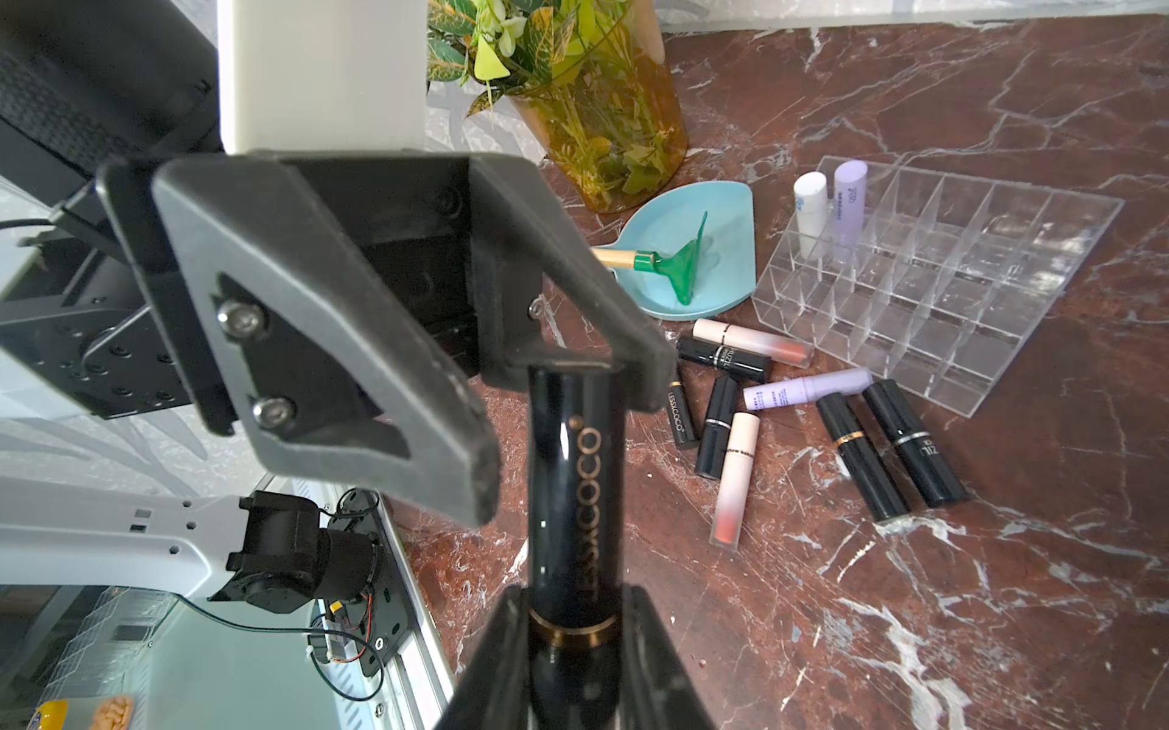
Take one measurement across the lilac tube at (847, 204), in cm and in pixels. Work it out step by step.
Real size ~ 6.9 cm
Edges: (844, 261), (851, 160)
Apparent size = sqrt((851 - 844)**2 + (261 - 160)**2) = 101 px
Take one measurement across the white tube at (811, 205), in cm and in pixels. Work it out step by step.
Real size ~ 5.4 cm
Edges: (810, 172), (813, 250)
Apparent size = sqrt((813 - 810)**2 + (250 - 172)**2) = 78 px
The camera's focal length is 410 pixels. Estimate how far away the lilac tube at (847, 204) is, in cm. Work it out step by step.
Depth = focal length * real size / apparent size = 410 * 6.9 / 101 = 28.0 cm
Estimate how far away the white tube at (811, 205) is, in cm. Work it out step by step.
Depth = focal length * real size / apparent size = 410 * 5.4 / 78 = 28.4 cm
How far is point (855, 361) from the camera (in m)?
0.297
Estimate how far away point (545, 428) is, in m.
0.078
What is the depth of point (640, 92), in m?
0.427
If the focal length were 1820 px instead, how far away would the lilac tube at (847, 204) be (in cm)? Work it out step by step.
Depth = focal length * real size / apparent size = 1820 * 6.9 / 101 = 124.3 cm
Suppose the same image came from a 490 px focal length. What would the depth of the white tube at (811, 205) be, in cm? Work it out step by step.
Depth = focal length * real size / apparent size = 490 * 5.4 / 78 = 33.9 cm
